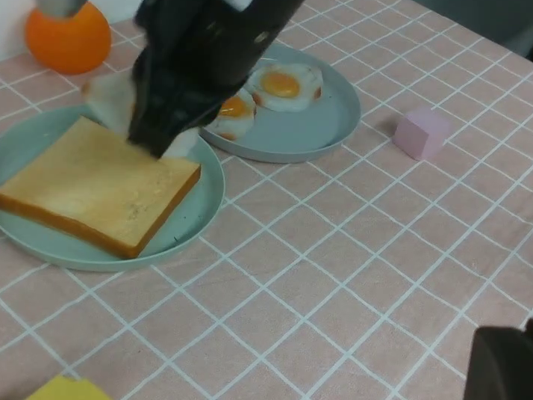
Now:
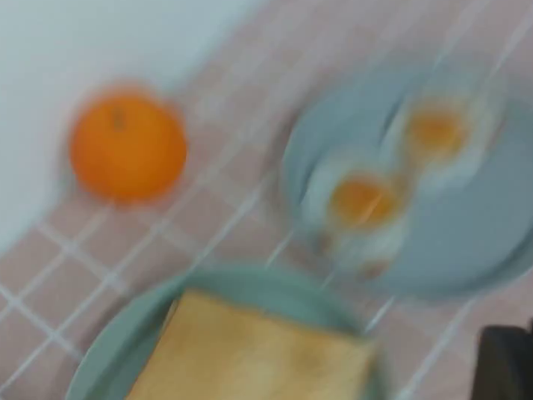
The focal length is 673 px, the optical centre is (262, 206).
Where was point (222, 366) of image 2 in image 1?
[111, 142]
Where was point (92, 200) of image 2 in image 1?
[30, 63]
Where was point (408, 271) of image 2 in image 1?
[244, 147]
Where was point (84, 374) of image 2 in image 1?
[6, 143]
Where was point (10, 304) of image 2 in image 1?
out of view
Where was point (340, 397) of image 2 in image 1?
[184, 174]
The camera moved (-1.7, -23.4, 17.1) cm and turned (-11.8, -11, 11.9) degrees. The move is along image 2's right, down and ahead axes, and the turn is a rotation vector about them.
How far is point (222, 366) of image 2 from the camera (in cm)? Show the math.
In image 1: (111, 142)
Lens distortion: small
With the camera's turn undone = (111, 142) rotated by (11.8, 11, -11.9) degrees = (215, 22)
Parallax in y = 22 - 366 = -344 px
Pixels from centre = 22 - 206 = -184 px
Depth = (focal length · move down - pixels from centre · move ahead) / parallax = (673 · (-23.4) - (-184) · 17.1) / (-344) = (-15748.2 - (-3146.4)) / (-344) = -12601.8 / (-344) = 36.6 cm
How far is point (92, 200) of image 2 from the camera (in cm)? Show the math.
In image 1: (30, 63)
Lens distortion: small
With the camera's turn undone = (30, 63) rotated by (11.8, 11, -11.9) degrees = (119, -39)
Parallax in y = -39 - 200 = -239 px
Pixels from centre = -39 - 206 = -245 px
Depth = (focal length · move down - pixels from centre · move ahead) / parallax = (673 · (-23.4) - (-245) · 17.1) / (-239) = (-15748.2 - (-4189.5)) / (-239) = -11558.7 / (-239) = 48.4 cm
